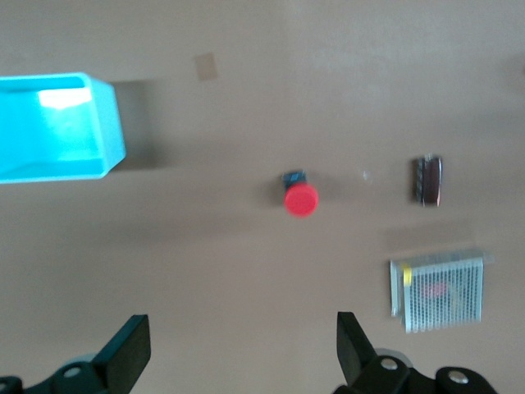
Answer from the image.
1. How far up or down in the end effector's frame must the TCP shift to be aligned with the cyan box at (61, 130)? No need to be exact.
up: 130 mm
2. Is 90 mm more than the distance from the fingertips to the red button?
nope
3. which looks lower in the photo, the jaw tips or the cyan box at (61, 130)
the jaw tips
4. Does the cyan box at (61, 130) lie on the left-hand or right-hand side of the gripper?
left
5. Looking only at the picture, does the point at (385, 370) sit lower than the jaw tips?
yep
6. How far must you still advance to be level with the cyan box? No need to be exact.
250 mm
